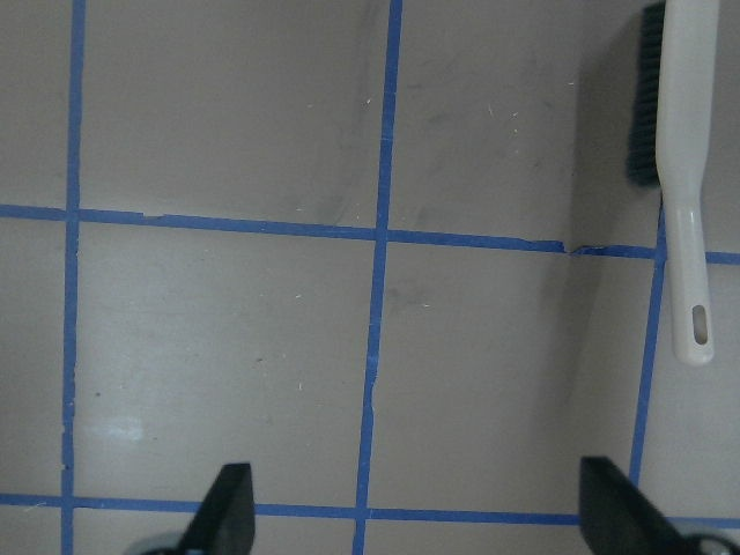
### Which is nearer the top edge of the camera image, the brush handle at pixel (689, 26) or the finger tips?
the brush handle at pixel (689, 26)

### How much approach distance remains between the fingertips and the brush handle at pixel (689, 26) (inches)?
9.9 inches

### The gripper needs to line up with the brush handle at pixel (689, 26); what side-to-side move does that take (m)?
0.215 metres to the right

